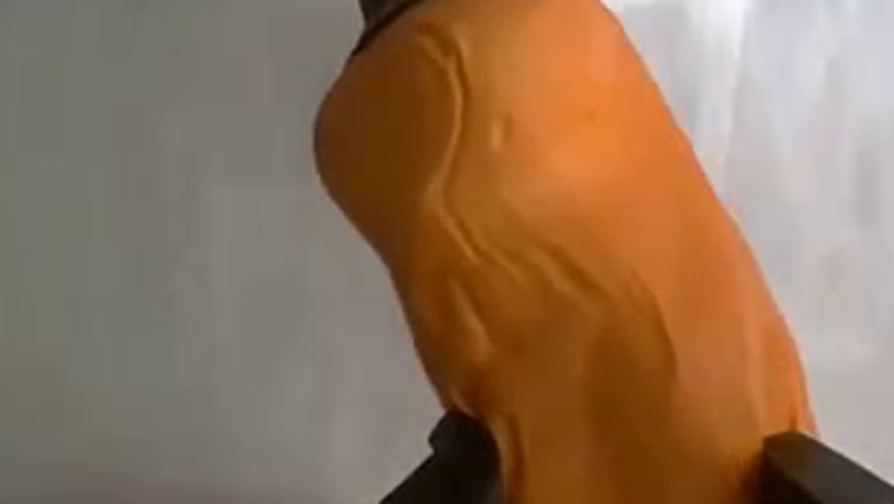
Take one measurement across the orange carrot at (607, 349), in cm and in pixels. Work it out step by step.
Physical span ≈ 3.6 cm
Edge pixels: (473, 418), (761, 271)
Span in the image = √((761 − 473)² + (418 − 271)²) = 323 px
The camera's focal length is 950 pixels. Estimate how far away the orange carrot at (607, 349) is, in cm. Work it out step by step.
Distance = focal length × physical span / span in the image = 950 × 3.6 / 323 = 10.6 cm
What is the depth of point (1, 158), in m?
0.187
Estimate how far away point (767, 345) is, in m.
0.103
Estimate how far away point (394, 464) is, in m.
0.222
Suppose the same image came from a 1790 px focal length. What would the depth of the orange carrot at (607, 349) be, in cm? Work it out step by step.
Distance = focal length × physical span / span in the image = 1790 × 3.6 / 323 = 20.0 cm
